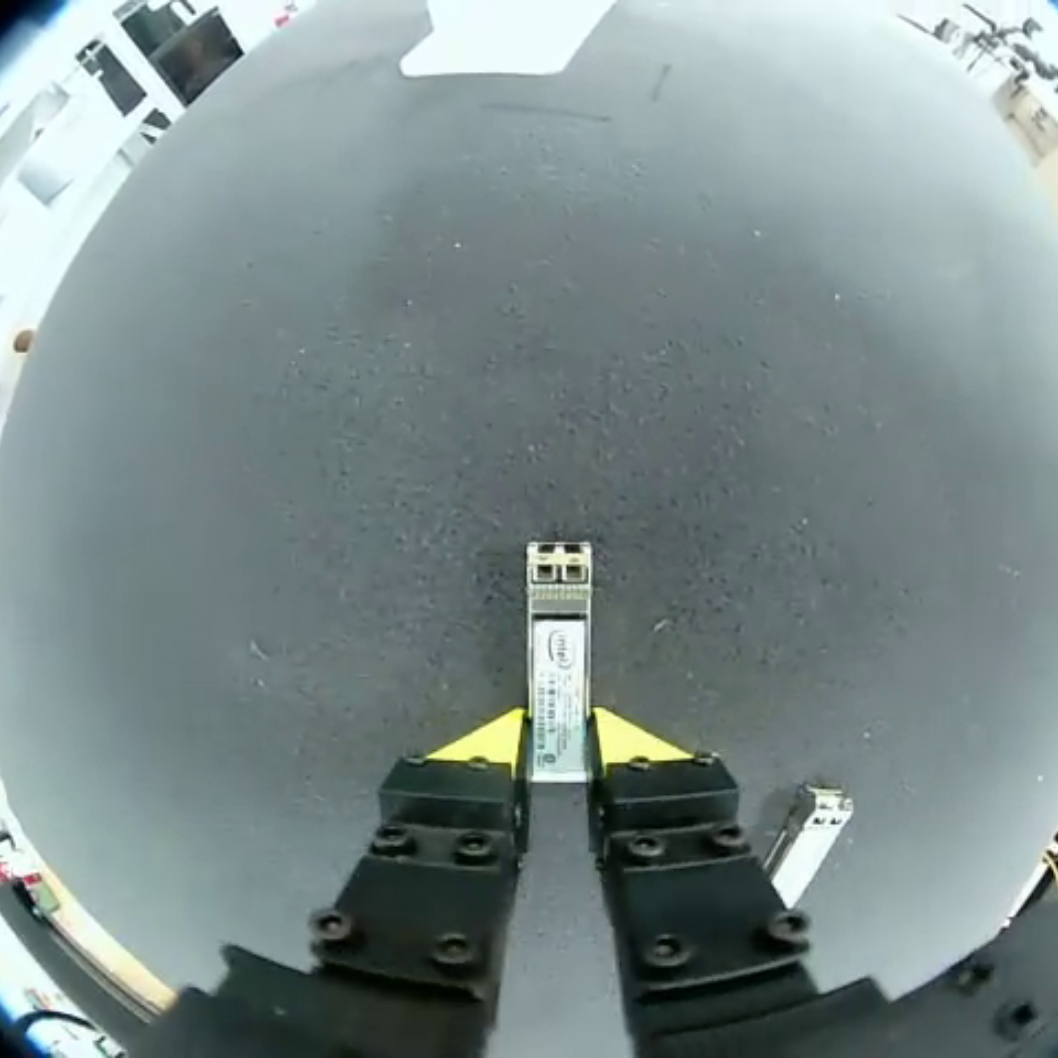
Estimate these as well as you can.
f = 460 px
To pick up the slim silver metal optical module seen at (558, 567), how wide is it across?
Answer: Somewhere near 1.4 centimetres.
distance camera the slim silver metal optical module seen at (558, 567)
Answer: Maybe 10.4 centimetres.
